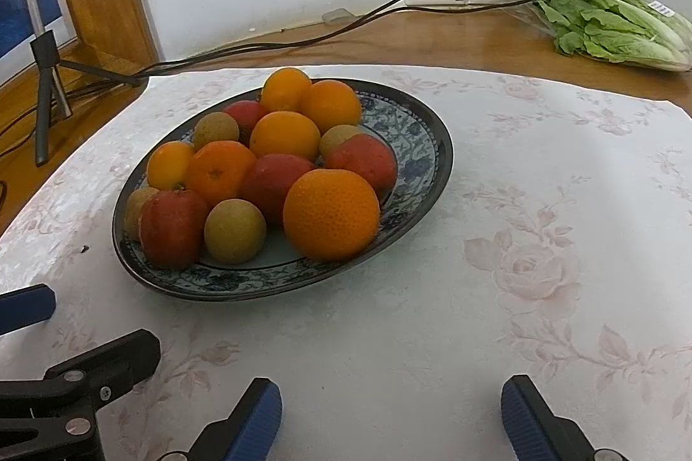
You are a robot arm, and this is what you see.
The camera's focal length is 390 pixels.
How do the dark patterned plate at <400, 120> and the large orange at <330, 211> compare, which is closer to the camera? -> Pretty sure it's the large orange.
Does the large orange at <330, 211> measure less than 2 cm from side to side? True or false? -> False.
